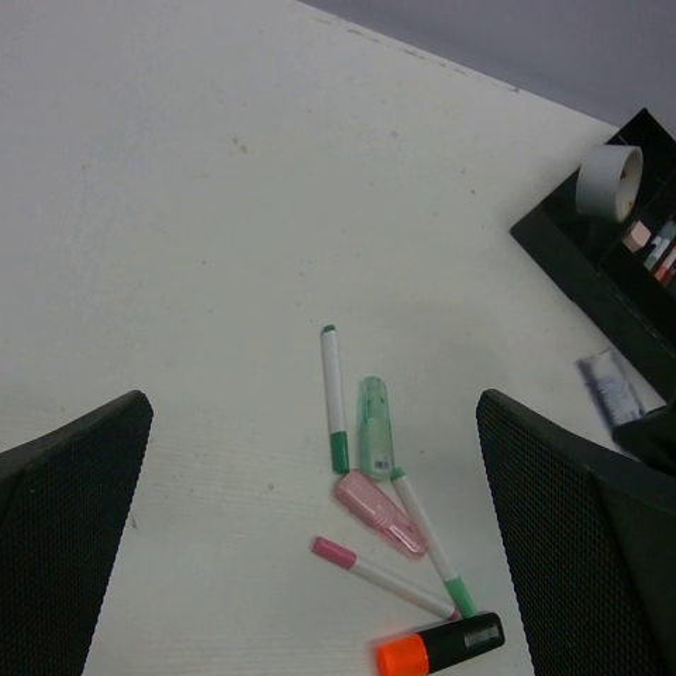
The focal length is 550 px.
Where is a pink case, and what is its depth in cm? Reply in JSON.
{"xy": [358, 492], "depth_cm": 41.3}
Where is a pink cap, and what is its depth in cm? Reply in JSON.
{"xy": [330, 549], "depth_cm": 39.0}
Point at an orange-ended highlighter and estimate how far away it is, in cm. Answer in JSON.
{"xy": [430, 651], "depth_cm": 38.0}
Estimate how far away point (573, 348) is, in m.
0.574
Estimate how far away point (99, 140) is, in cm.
45.9
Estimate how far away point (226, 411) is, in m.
0.410
